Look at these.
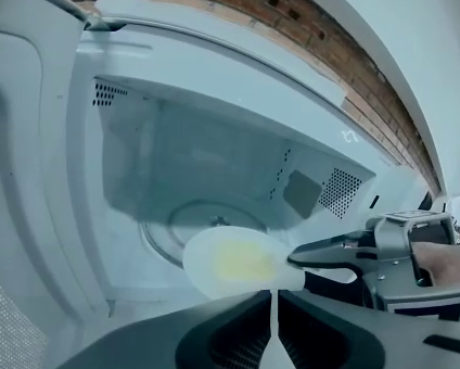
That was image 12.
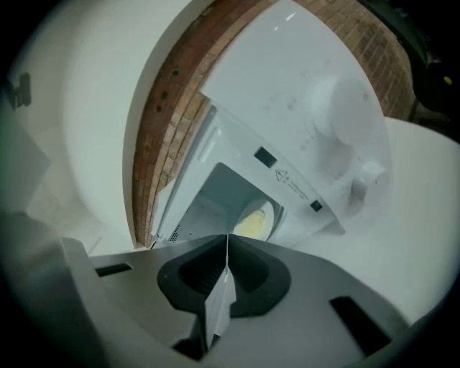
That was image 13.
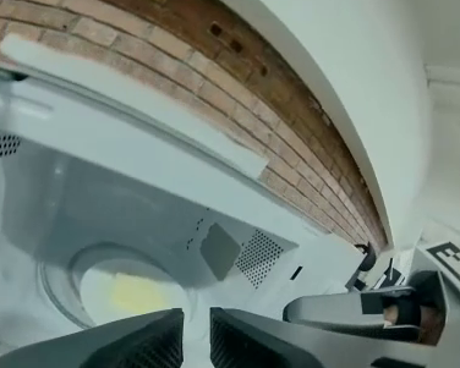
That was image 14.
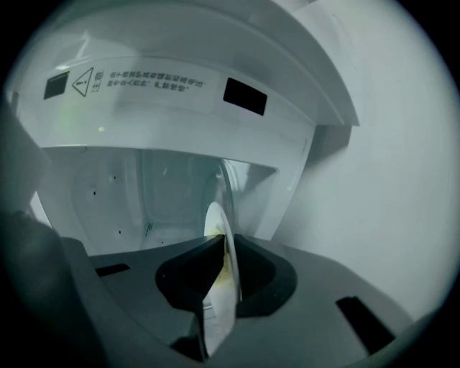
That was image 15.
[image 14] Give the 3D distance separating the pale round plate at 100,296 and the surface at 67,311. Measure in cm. It comes to 5.2 cm.
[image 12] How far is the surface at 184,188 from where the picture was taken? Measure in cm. Looks like 36.8 cm.
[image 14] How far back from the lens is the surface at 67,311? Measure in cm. Its depth is about 12.0 cm.
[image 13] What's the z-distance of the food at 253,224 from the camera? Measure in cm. Roughly 28.9 cm.
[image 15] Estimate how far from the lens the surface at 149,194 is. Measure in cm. The surface at 149,194 sits about 27.7 cm away.
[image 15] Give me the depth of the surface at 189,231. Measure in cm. I'd estimate 33.3 cm.
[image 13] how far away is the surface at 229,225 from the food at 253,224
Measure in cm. I'd say 13.7 cm.
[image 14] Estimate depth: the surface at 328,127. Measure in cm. Somewhere near 81.0 cm.
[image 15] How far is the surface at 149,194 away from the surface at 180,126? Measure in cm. Estimated: 32.7 cm.
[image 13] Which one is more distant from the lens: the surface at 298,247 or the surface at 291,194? The surface at 298,247 is further.
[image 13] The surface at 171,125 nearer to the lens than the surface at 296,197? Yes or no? No
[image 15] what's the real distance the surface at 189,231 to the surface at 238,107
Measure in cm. Around 37.7 cm.
